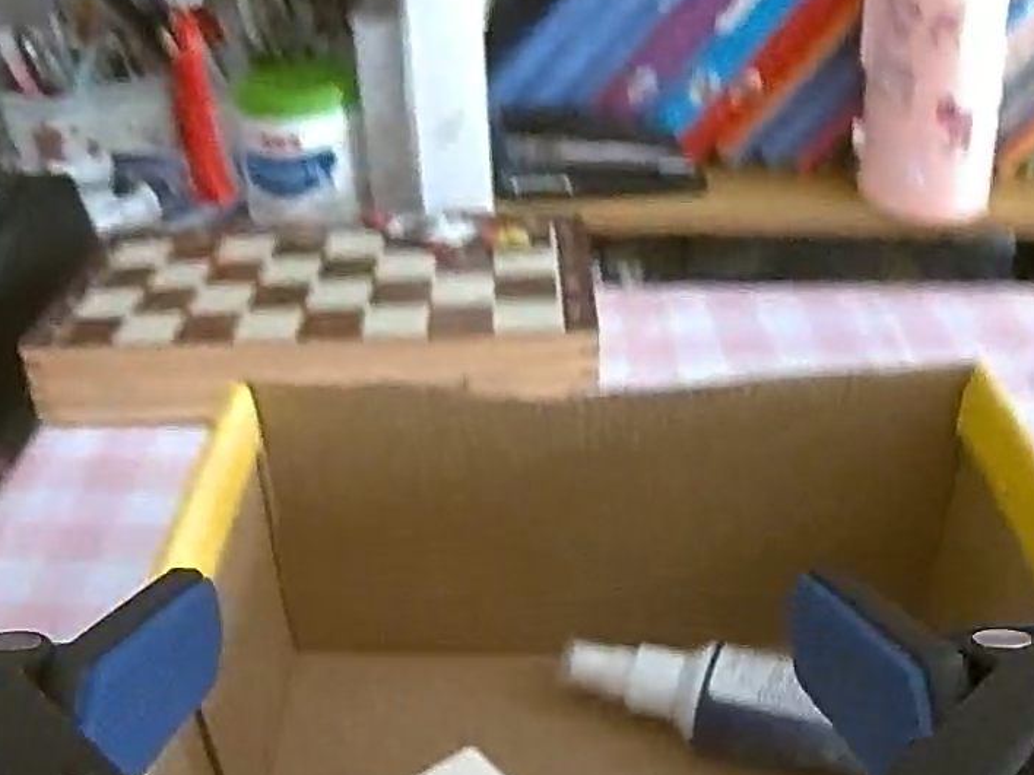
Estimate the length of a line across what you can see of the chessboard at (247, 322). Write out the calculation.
Physical size ≈ 27.7 cm
Edges: (33, 335), (594, 303)
Size in the image = √((594 - 33)² + (335 - 303)²) = 562 px
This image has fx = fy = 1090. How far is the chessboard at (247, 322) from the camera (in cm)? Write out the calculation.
Distance from the camera = focal length × physical size / size in the image = 1090 × 27.7 / 562 = 53.7 cm
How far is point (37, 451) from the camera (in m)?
0.493
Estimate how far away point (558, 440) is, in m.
0.328
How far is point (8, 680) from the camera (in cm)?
8.6
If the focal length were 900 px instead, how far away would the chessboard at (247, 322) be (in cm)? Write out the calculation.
Distance from the camera = focal length × physical size / size in the image = 900 × 27.7 / 562 = 44.4 cm
